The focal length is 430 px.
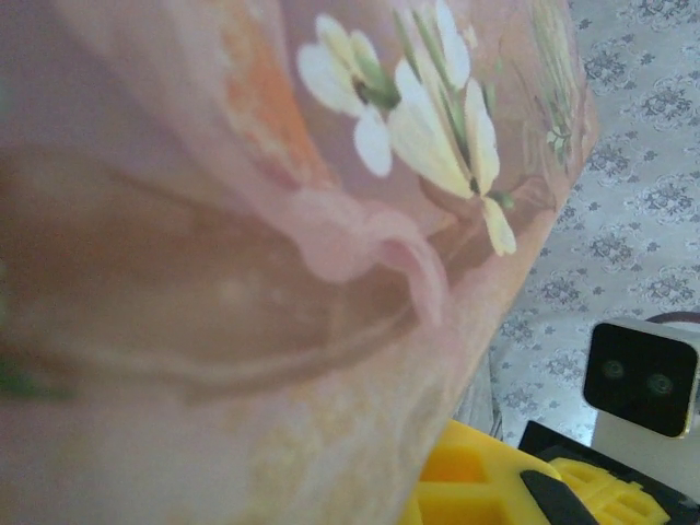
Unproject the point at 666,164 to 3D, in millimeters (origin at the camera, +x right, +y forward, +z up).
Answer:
(388, 528, 123)

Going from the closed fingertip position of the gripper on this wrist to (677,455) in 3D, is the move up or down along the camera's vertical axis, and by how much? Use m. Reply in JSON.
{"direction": "down", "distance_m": 0.046}

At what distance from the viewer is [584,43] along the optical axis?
545mm

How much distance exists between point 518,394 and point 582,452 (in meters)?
0.51

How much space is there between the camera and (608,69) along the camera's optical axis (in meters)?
0.54

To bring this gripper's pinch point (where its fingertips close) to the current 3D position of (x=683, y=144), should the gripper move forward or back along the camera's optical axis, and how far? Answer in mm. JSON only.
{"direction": "forward", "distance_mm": 425}

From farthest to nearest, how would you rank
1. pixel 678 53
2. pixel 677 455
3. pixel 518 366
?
pixel 518 366 → pixel 678 53 → pixel 677 455

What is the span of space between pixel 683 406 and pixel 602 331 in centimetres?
4.1

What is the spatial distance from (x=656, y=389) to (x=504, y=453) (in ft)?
0.51

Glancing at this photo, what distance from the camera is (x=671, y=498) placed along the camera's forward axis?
0.16 m

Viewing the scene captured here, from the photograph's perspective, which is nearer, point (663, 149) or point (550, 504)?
point (550, 504)

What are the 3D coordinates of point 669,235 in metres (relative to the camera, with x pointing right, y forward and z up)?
(0.400, 0.539, 0.035)

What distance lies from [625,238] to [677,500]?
0.48 m

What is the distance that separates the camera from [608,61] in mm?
537

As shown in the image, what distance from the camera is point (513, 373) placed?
0.66 meters

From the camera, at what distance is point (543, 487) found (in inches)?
2.28

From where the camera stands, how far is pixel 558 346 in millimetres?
624

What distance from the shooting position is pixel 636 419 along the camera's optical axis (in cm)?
18.6

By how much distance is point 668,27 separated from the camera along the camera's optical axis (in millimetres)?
505

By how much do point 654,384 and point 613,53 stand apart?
0.51 metres

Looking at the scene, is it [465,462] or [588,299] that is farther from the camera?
[588,299]

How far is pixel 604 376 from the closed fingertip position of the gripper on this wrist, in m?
0.15

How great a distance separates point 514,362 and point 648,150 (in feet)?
1.12

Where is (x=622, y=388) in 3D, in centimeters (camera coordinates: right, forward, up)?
(11.9, 18.9, -5.6)

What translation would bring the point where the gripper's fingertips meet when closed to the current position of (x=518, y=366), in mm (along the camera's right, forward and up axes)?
(249, 562, -124)

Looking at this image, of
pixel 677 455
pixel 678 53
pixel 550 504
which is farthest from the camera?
pixel 678 53

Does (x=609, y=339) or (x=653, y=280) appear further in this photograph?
(x=653, y=280)
